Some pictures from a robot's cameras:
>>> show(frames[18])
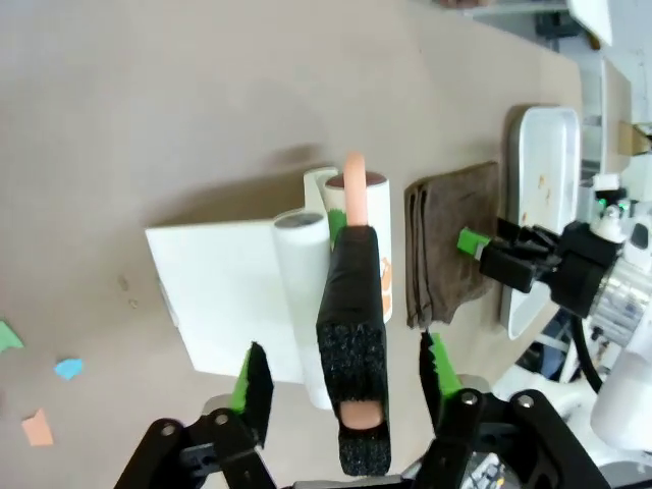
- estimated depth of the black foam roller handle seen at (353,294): 5 inches
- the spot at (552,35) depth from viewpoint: 108 inches
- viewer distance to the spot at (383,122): 11 inches
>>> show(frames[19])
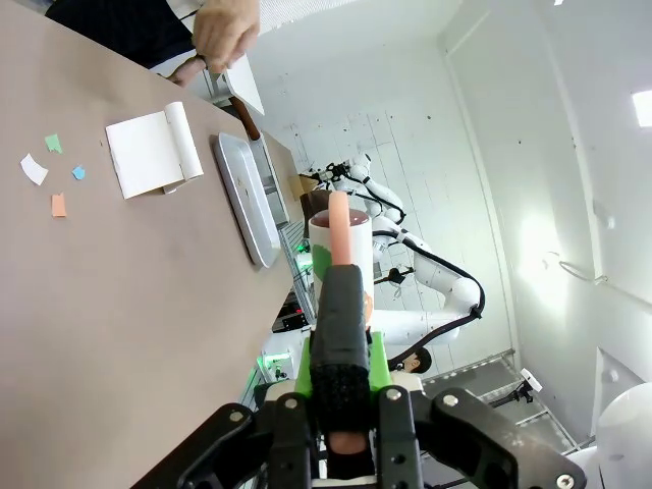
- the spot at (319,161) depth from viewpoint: 169 inches
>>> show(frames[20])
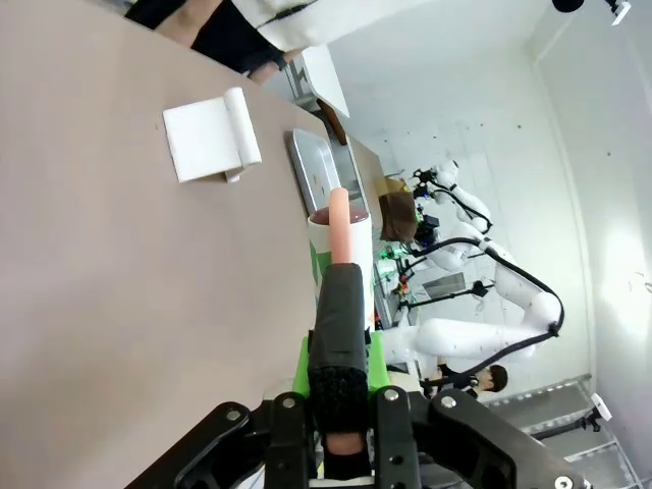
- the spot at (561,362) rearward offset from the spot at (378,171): 27 inches
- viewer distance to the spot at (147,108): 16 inches
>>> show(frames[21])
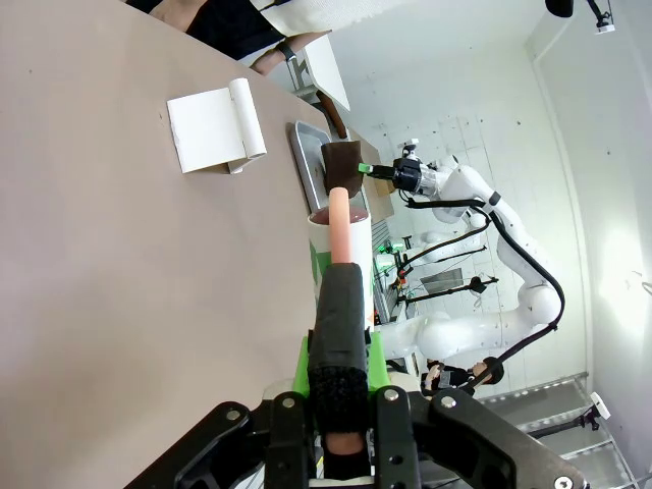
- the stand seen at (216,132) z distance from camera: 17 inches
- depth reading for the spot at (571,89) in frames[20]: 108 inches
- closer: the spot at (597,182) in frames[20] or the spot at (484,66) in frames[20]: the spot at (597,182) in frames[20]
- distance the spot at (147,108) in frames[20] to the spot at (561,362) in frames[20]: 187 inches
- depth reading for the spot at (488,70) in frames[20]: 142 inches
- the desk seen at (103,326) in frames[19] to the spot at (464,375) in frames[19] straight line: 186 inches
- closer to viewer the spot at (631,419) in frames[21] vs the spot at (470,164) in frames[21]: the spot at (631,419) in frames[21]
